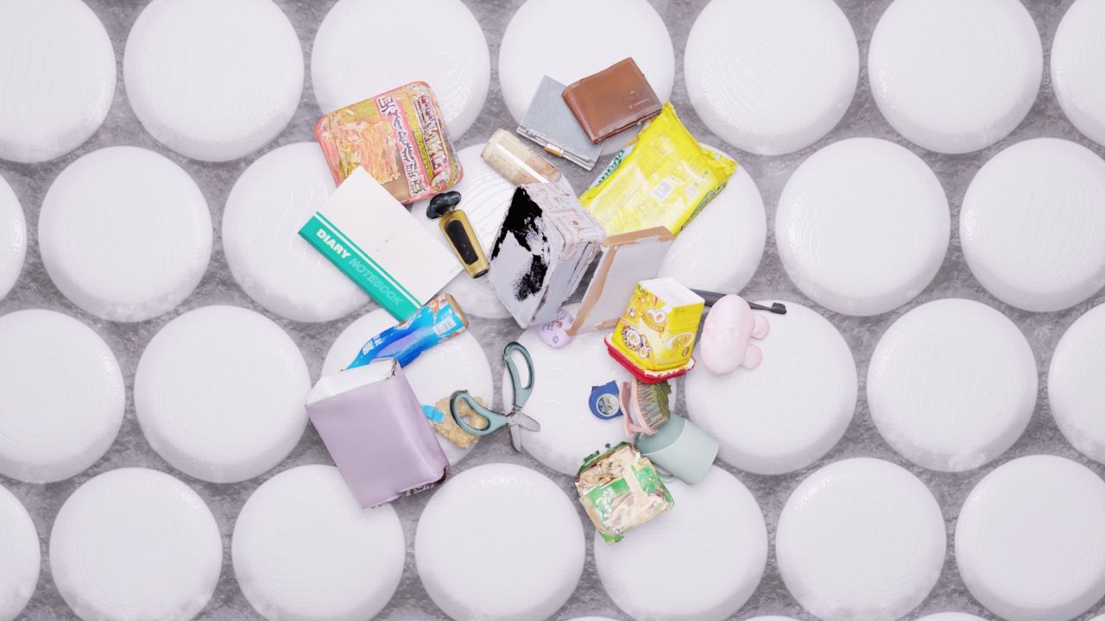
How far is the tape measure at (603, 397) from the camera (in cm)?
122.8
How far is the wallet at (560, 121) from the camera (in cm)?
120.5
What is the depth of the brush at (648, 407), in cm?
116.7
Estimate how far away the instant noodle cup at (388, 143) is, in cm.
118.2
